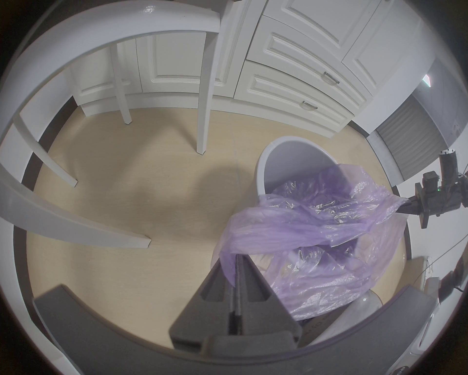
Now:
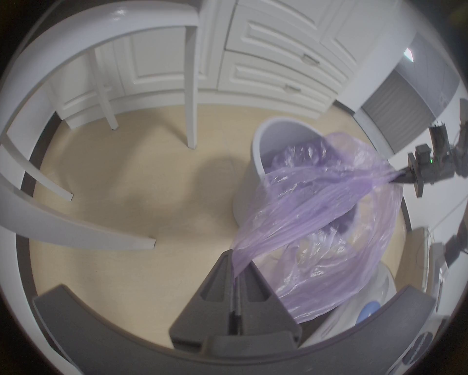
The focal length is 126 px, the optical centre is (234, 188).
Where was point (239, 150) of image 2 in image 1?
[247, 162]
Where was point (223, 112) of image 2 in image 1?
[237, 121]
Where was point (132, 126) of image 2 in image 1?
[146, 123]
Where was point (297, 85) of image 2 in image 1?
[313, 102]
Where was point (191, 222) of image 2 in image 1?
[189, 228]
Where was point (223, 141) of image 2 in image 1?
[233, 151]
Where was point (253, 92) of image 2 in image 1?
[269, 105]
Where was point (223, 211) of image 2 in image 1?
[222, 222]
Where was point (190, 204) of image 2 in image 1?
[190, 210]
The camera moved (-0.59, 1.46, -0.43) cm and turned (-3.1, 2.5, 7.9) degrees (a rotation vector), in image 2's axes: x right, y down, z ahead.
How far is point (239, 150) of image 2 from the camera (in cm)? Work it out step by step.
Match in image 1: (247, 162)
Lens distortion: small
Without the rotation = (247, 162) rotated by (3.1, -2.5, -7.9) degrees = (237, 154)
Shift in y = 154 - 150 = 4 px, too small to triangulate
Estimated depth ~ 46.8 cm
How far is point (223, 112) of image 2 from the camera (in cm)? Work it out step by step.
Match in image 1: (237, 121)
Lens distortion: too large to triangulate
Estimated depth ~ 54.9 cm
